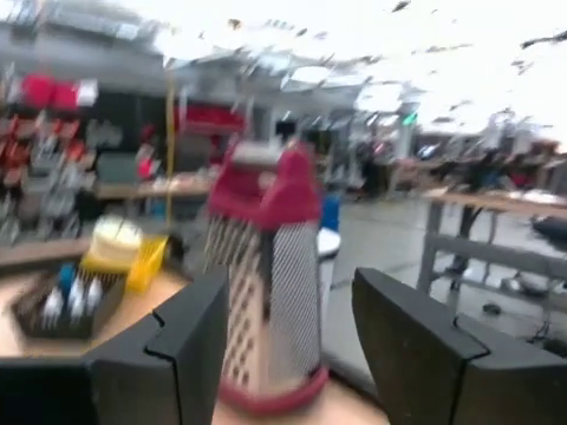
lens-to-point <43, 69> distance - 4.22 m.
nearest pick (point <405, 363>, point <180, 50>) - Point <405, 363>.
d(point <33, 189>, point <43, 69>) - 3.08 m.
point <565, 104> depth - 3.89 m.
nearest pick (point <33, 189>, point <149, 74>) - Point <33, 189>.
point-to-point distance point <565, 104>–point <228, 203> - 4.60 m.
measured depth of point <228, 203> - 0.36 m.
